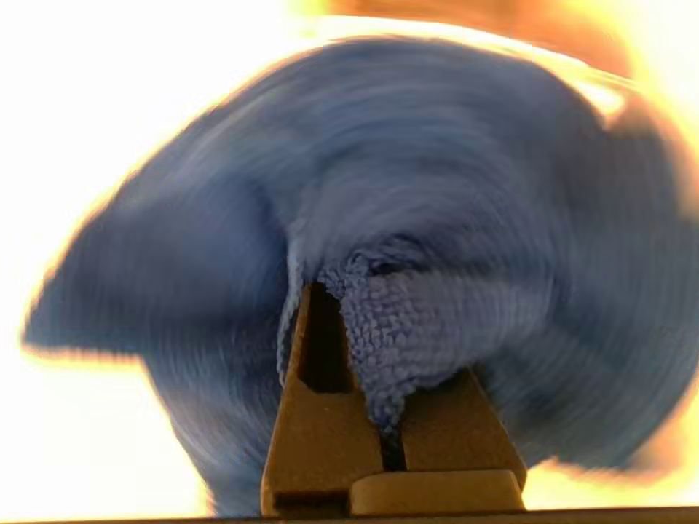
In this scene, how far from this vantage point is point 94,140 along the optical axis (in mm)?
132

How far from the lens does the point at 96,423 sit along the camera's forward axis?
0.480 ft

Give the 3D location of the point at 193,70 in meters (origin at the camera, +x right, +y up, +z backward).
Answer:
(-0.043, 0.052, -0.125)

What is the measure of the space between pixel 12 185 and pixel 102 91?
42mm

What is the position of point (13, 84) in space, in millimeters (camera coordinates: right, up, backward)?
(-98, 52, -131)

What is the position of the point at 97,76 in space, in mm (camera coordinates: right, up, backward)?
(-71, 52, -128)

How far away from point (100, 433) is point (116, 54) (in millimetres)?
116

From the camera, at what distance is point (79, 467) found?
0.483 ft

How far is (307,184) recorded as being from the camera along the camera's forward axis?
0.110 metres

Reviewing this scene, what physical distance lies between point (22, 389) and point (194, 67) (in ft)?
0.380

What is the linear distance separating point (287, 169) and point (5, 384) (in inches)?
4.75

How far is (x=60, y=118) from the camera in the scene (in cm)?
13.2

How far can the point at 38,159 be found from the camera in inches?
5.29

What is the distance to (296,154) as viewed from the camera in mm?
108

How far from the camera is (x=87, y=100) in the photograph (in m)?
0.130

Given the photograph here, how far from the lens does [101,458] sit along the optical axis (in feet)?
0.484
